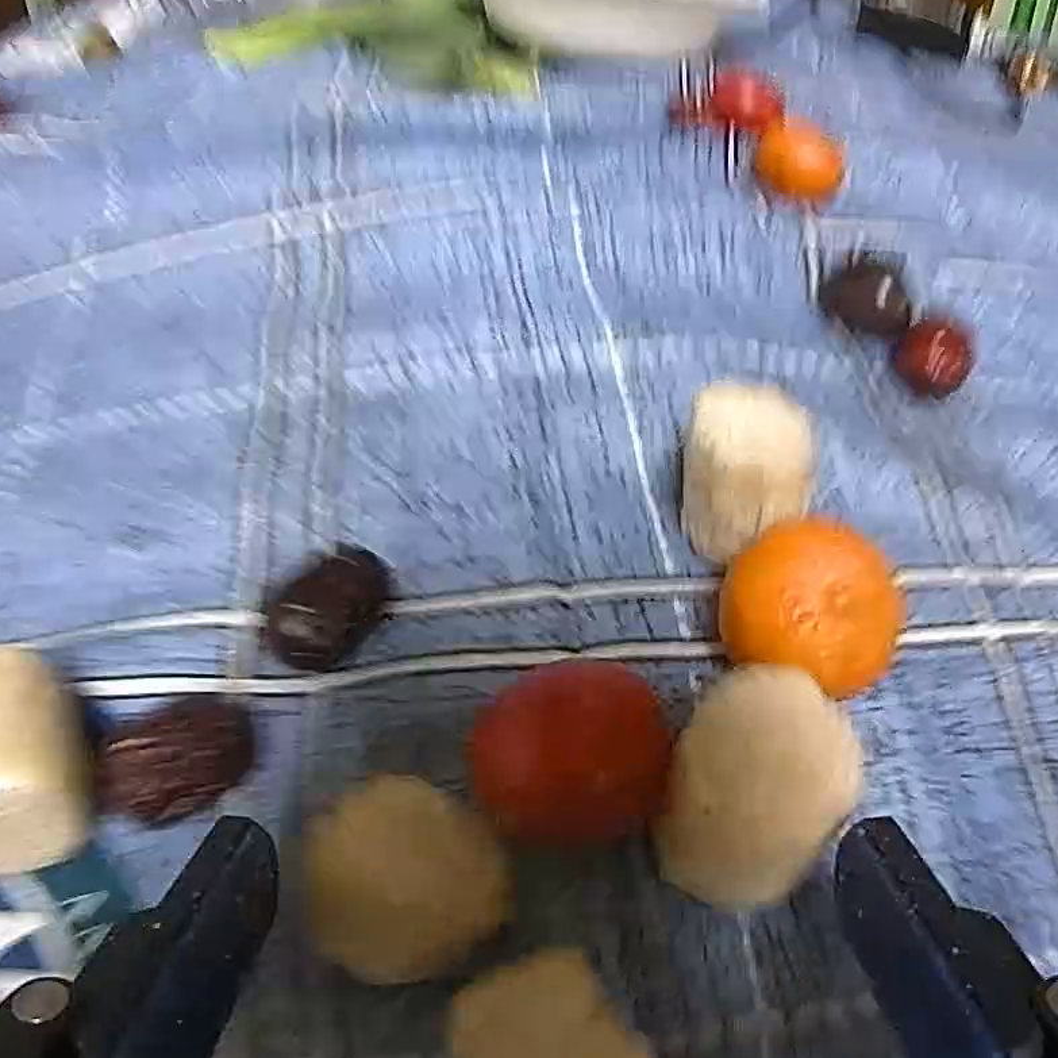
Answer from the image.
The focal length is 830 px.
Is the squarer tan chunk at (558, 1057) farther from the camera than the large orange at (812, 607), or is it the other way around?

large orange

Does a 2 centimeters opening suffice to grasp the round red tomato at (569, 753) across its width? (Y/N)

N

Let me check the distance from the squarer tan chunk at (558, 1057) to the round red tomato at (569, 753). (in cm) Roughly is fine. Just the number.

4

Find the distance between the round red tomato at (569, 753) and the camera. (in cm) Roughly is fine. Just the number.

12

